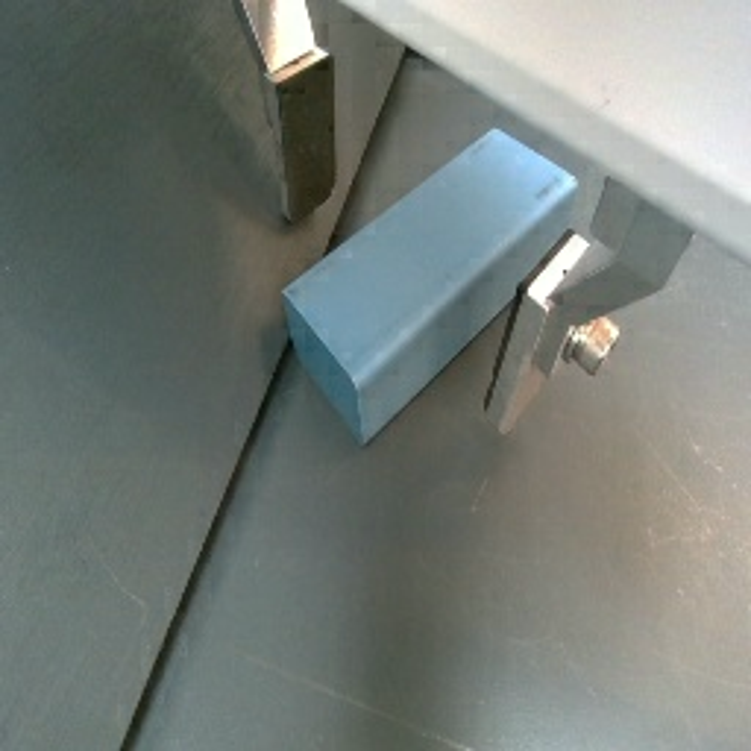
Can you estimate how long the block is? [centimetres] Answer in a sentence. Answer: The true length of the block, not its pixel size, is 10.0 centimetres.
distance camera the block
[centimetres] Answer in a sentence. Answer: The camera sees the block at a depth of 13.7 centimetres.
